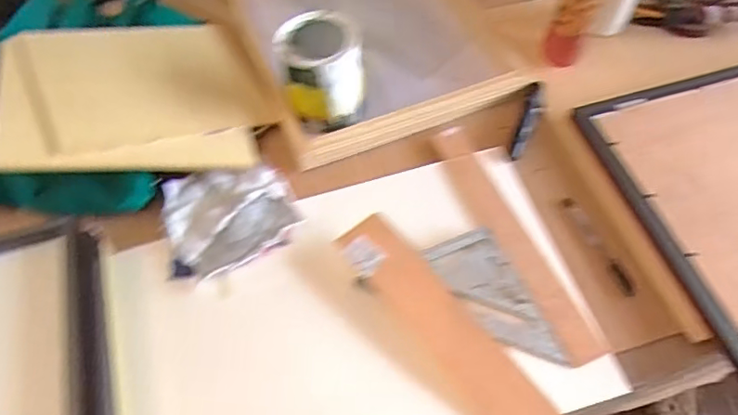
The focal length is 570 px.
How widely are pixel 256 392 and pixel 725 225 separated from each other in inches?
22.95

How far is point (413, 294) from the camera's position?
2.175 ft

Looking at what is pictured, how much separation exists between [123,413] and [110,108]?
39.5 cm

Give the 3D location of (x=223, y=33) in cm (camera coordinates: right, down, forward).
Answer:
(-23.2, -27.6, 89.8)

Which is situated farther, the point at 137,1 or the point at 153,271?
the point at 137,1

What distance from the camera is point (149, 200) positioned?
2.482 ft

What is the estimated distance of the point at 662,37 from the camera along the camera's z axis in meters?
0.87

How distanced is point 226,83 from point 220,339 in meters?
0.39

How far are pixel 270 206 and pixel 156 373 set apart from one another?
24.1 centimetres

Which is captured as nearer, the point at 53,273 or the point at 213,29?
the point at 53,273

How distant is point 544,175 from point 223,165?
0.43 metres

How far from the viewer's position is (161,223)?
0.74m

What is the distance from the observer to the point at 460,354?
63.2 cm

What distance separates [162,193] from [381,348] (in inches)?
14.26

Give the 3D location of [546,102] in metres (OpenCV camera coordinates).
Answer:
(0.252, -0.149, 0.807)

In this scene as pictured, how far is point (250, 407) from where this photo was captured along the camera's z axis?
64.3 cm

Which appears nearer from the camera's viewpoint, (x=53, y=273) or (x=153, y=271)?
(x=53, y=273)

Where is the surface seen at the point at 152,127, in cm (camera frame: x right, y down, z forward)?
(-29.1, -10.8, 75.9)

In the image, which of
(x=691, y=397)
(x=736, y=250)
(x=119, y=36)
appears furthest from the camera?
(x=691, y=397)

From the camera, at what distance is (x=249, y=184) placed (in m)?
0.76

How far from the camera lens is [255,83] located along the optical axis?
2.800 ft

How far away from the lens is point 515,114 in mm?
794

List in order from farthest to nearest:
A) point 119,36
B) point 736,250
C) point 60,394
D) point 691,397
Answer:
1. point 691,397
2. point 119,36
3. point 736,250
4. point 60,394
